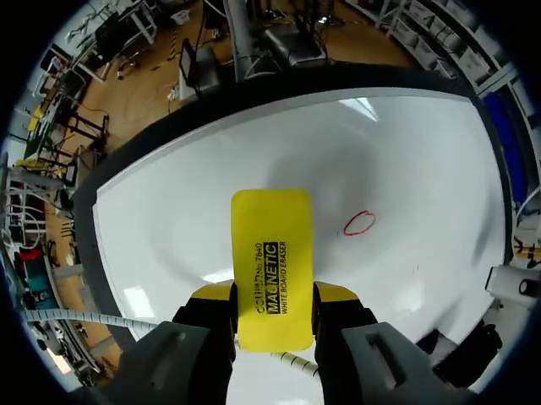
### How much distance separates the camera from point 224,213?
About 7.0 inches.

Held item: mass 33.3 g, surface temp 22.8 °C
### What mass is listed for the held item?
The listed mass is 33.3 g.

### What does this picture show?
It shows a robot gripper holding a yellow whiteboard eraser above a white surface with a red mark on it, in a cluttered workshop or lab.

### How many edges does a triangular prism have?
A triangular prism has nine edges.

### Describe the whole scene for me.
A black two-fingered gripper is holding a yellow magnetic whiteboard eraser over a white surface with a red loop drawn on it. Around the surface is a cluttered workspace with a brown floor, equipment, cables and shelves. The view is through a fisheye lens, so the edges are curved and dark.

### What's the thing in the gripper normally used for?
It's normally used to wipe marker off a whiteboard.

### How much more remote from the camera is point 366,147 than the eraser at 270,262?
About 3.4 inches.

